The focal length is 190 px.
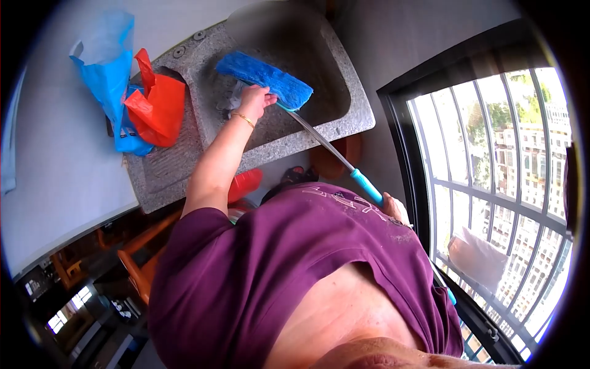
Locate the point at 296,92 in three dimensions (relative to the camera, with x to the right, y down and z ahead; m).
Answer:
(0.024, -0.277, 0.491)

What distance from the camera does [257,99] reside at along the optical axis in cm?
41.4

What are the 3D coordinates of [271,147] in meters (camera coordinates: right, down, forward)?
(-0.045, -0.120, 0.529)

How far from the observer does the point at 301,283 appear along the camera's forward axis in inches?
5.89

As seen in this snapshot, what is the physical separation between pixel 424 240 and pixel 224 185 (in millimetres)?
862

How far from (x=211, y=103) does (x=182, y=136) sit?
20.3 cm

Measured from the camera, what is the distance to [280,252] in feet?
0.56

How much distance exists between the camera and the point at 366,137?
873 mm

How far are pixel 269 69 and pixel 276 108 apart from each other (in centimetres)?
20.2

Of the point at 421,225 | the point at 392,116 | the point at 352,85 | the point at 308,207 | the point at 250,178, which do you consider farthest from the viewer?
the point at 250,178

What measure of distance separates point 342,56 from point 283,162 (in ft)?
2.86

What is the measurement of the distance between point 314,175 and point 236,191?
572 millimetres

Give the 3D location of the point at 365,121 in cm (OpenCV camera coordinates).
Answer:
(23.3, -20.3, 50.8)

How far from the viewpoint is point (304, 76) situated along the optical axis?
24.70 inches

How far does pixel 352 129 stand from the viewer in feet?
1.69

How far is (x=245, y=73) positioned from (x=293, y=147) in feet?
0.90

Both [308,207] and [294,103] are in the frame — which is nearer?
[308,207]

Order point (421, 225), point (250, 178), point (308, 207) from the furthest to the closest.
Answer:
point (250, 178), point (421, 225), point (308, 207)

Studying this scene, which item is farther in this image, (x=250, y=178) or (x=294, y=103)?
(x=250, y=178)

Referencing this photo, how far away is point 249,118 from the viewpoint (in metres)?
0.41

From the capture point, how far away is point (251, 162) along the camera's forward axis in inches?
21.08

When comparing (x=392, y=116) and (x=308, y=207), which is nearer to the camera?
(x=308, y=207)

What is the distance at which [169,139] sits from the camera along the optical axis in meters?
0.49
